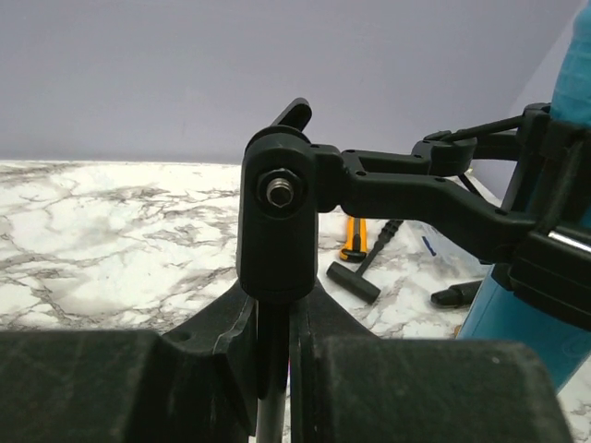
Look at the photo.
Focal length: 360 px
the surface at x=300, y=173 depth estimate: 8.2 centimeters
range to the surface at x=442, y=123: 73.8 centimeters
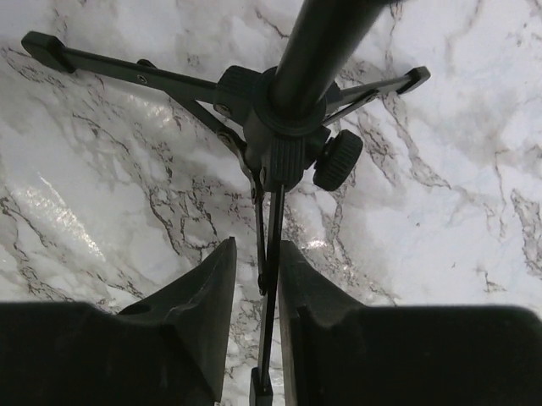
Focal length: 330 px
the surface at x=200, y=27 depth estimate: 16.7 centimeters
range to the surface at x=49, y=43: 14.1 centimeters
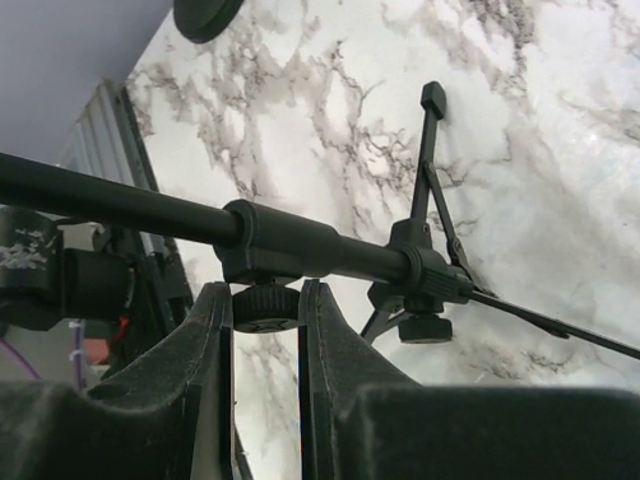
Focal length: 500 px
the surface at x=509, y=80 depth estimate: 26.3 centimeters
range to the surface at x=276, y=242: 13.6 centimeters
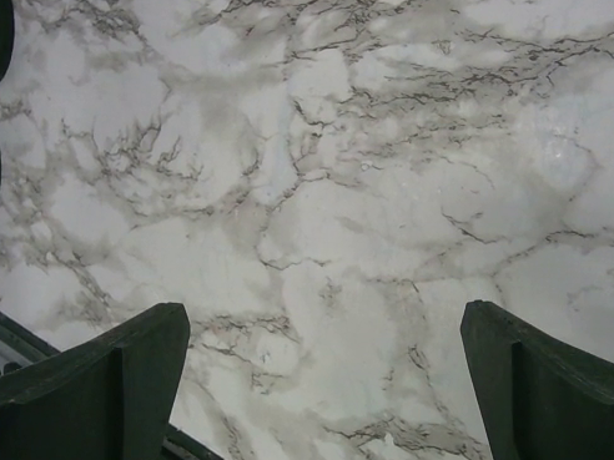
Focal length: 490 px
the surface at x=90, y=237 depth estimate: 43.9 centimeters
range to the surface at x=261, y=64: 30.2 centimeters
